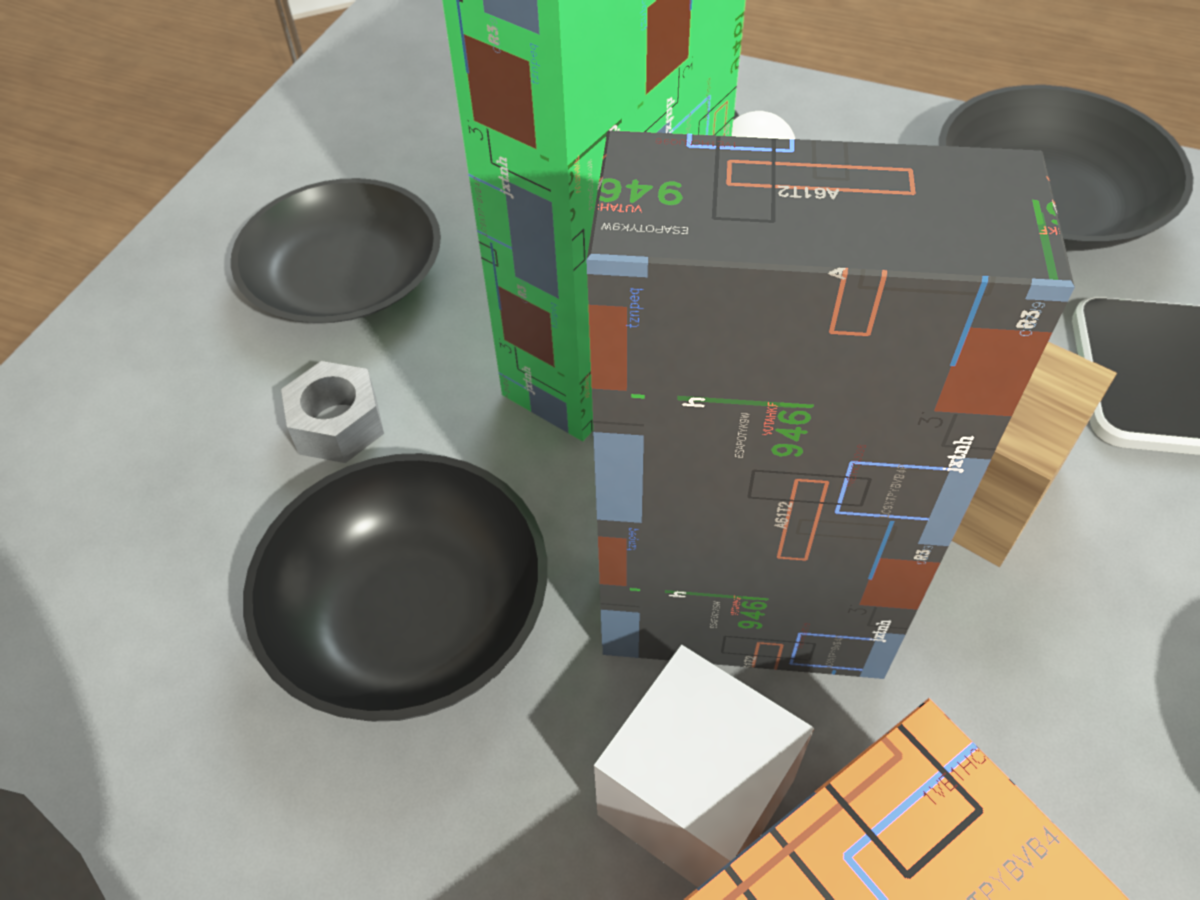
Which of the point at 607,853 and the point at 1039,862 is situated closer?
the point at 1039,862

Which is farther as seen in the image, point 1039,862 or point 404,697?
point 404,697

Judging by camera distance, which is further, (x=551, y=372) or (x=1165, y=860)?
(x=551, y=372)

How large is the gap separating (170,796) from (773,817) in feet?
0.589

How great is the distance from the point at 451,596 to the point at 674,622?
79 millimetres

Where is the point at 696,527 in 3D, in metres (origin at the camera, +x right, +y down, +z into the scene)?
(0.025, 0.020, 0.266)

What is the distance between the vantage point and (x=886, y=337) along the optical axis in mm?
203

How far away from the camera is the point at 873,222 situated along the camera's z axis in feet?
0.650

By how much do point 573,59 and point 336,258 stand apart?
20.9cm

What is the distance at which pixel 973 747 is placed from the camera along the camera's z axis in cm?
25.1

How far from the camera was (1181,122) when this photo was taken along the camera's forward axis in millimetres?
1628

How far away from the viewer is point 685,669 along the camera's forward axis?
0.285 metres

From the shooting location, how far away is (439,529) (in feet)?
1.168

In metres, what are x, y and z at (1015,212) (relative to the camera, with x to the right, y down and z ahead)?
(0.080, -0.046, 0.199)

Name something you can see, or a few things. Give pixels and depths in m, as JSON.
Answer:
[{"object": "nut", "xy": [323, 396], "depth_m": 0.391}, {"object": "bowl", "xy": [395, 587], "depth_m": 0.345}]

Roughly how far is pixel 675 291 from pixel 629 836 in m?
0.173

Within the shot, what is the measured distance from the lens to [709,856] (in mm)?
263

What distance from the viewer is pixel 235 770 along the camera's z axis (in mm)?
314
